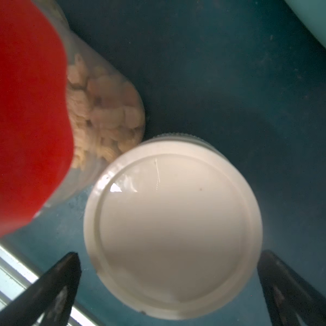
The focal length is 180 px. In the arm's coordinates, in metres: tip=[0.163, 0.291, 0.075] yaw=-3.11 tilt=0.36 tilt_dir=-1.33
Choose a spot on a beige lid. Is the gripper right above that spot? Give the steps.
Beige lid: at (173, 226)
Where the gripper would land: (168, 262)
Offset right in the picture ≈ 0.003 m
Offset up in the picture ≈ 0.025 m
Picture right, in the arm's axes = (cos(yaw), sin(yaw)) = (cos(-3.11), sin(-3.11)) = (-1.000, -0.032)
Picture up, in the arm's axes = (-sin(yaw), cos(yaw)) = (0.032, -1.000)
Move = offset right · picture right + offset up · picture up = 0.003 · (-1.000, -0.032) + 0.025 · (0.032, -1.000) = (-0.002, -0.025) m
Goal = tip + move = (0.163, 0.291) + (-0.002, -0.025) = (0.161, 0.266) m
Length of the move = √((-0.002)² + (-0.025)²) = 0.025 m
Lined up (within 0.02 m)? 0.025 ≥ 0.02, so no
